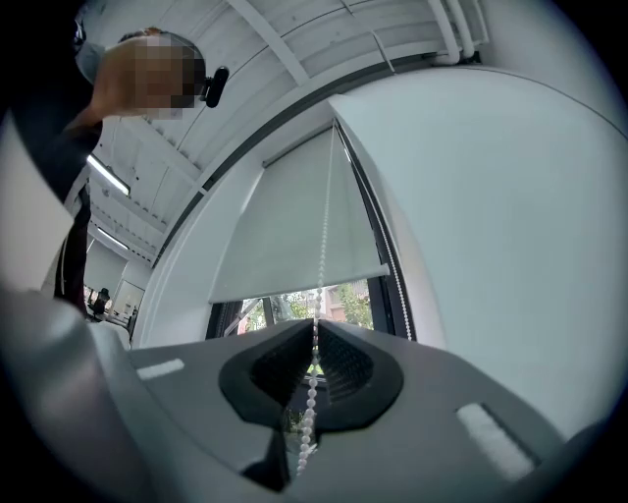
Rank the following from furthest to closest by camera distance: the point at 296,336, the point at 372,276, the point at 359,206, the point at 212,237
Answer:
the point at 212,237
the point at 359,206
the point at 372,276
the point at 296,336

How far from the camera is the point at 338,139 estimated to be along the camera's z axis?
0.721m

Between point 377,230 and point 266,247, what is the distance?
1.257 ft

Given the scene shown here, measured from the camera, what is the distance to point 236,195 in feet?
2.779

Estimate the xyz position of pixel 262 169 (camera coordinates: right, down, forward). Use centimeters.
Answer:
(-47.6, -69.5, 112.5)

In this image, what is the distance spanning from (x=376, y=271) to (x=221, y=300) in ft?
1.877

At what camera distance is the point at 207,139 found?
1133 mm

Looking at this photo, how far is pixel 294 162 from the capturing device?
84.4cm

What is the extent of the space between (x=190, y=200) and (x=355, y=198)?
2276 mm

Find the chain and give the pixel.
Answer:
[322,255]

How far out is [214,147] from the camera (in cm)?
121.9

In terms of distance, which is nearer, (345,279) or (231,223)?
(345,279)

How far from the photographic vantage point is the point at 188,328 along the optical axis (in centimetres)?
42.8

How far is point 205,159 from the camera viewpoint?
1316 millimetres

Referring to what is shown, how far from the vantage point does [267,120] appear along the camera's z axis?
0.938 m

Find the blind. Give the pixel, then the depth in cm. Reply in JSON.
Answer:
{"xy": [294, 231], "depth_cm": 49.0}

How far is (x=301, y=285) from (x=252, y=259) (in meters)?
0.271

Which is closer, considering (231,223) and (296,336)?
(296,336)

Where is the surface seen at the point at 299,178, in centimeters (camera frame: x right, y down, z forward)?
(-9.2, -36.0, 68.7)
